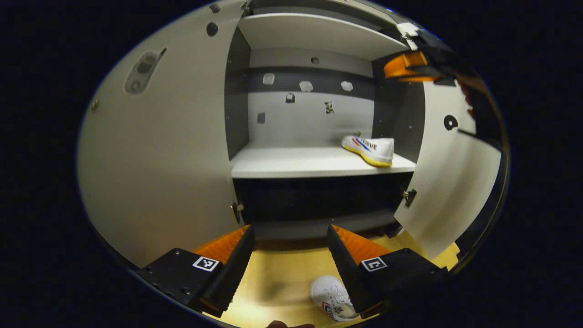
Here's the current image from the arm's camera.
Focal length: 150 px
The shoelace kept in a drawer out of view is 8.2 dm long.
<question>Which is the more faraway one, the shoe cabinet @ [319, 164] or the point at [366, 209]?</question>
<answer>the point at [366, 209]</answer>
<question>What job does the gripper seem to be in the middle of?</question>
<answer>It seems to be putting a pair of shoes away in a cabinet, or taking them out.</answer>
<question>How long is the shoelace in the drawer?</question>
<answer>The shoelace in the drawer is 8.2 dm long.</answer>
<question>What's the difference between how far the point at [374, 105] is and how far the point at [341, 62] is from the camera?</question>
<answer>69 mm</answer>
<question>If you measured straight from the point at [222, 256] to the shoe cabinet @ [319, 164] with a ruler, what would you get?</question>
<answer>252 mm</answer>
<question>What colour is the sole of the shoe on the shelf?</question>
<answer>The sole of that shoe is yellow.</answer>
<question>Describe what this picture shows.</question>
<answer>A fisheye camera looks into an open cabinet with pale doors, where a white shoe sits on a shelf. Another white shoe is on the floor below. The two black and orange jaws of a gripper reach in from the bottom of the view.</answer>
